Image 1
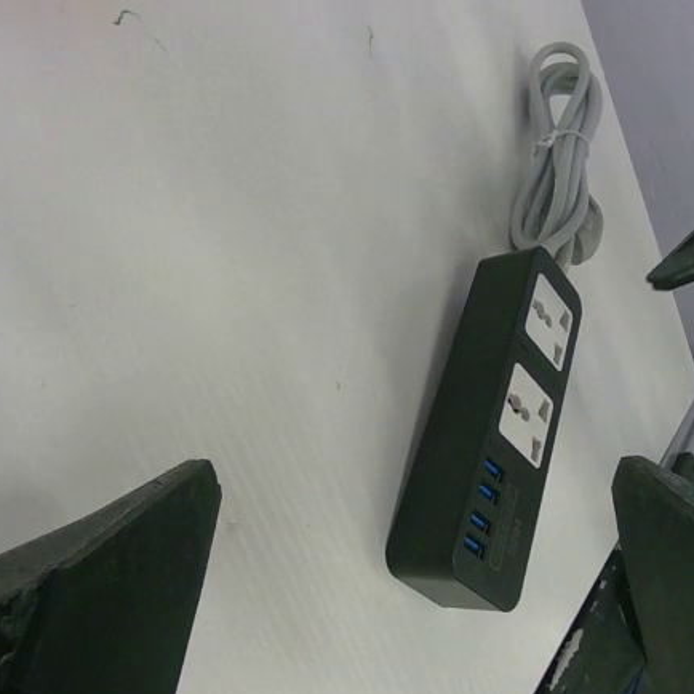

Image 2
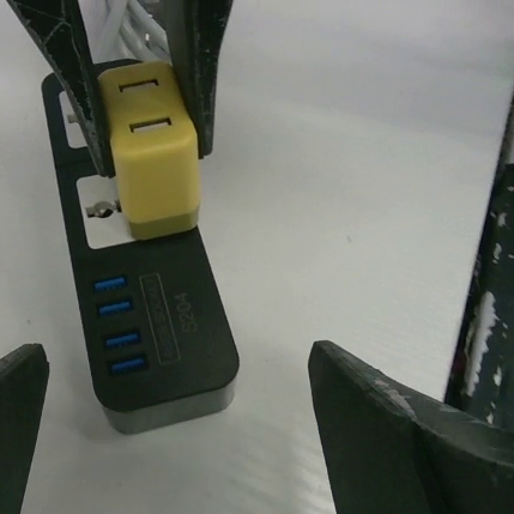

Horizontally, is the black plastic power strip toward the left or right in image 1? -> right
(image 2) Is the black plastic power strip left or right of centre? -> left
